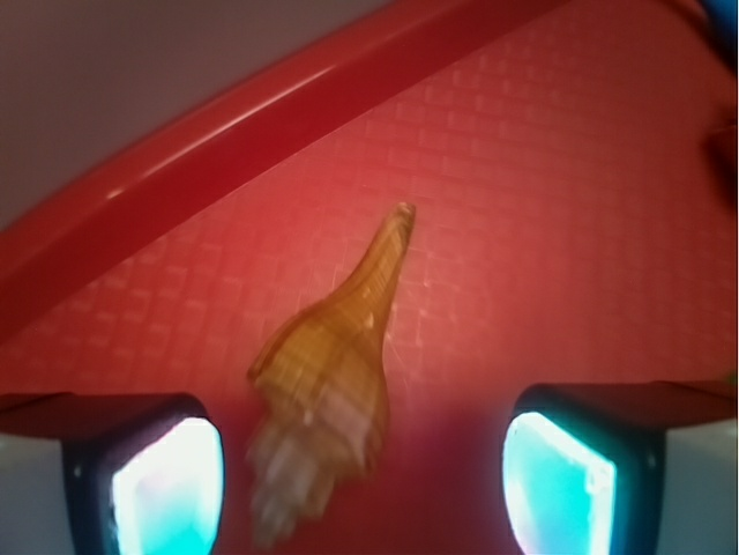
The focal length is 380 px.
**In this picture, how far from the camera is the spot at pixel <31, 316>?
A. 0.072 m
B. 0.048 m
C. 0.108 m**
C.

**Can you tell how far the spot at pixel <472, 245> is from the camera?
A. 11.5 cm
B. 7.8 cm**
A.

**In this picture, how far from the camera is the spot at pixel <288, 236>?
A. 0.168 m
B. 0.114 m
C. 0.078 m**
B.

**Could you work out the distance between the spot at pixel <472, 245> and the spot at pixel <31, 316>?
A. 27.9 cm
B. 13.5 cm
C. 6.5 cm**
B.

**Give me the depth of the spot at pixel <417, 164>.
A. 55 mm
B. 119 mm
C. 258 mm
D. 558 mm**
B.

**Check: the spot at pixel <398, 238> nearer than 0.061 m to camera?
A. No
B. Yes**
A.

